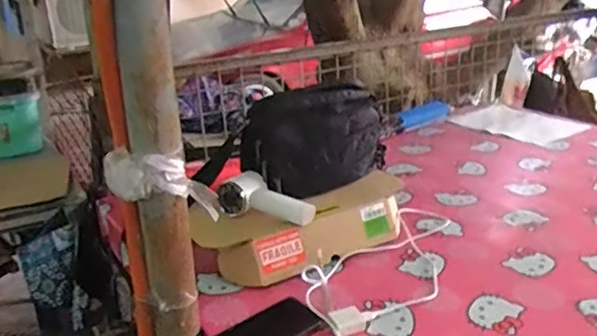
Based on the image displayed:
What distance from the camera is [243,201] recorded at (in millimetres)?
935

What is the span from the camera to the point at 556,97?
181.2 centimetres

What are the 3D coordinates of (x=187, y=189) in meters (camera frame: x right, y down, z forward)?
(-0.134, 0.026, 0.699)

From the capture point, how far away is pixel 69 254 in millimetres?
1246

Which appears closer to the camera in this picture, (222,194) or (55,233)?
(222,194)

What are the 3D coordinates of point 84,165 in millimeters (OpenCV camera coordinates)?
(-659, -9, 1789)

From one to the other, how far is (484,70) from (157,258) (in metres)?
1.39

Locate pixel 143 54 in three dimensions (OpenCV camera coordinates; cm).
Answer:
(-16.5, -12.1, 61.9)

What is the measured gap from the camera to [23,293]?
2.31m

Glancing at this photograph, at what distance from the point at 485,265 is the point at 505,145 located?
59.0 centimetres

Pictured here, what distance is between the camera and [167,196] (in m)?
0.68

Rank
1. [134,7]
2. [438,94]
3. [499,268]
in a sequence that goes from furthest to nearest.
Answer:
[438,94] > [499,268] > [134,7]

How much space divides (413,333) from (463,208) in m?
0.41

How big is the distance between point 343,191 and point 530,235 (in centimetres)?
32.6

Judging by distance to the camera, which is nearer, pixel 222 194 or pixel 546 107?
pixel 222 194

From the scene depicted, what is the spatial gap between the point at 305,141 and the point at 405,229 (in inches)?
9.12

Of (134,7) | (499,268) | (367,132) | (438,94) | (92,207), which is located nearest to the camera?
(134,7)

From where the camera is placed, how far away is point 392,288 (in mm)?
856

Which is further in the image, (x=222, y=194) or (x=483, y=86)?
(x=483, y=86)

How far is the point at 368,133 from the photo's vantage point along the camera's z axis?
102.3cm

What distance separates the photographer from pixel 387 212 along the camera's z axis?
97.7cm

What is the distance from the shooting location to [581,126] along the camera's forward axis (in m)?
1.52

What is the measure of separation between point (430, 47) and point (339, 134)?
2.733ft
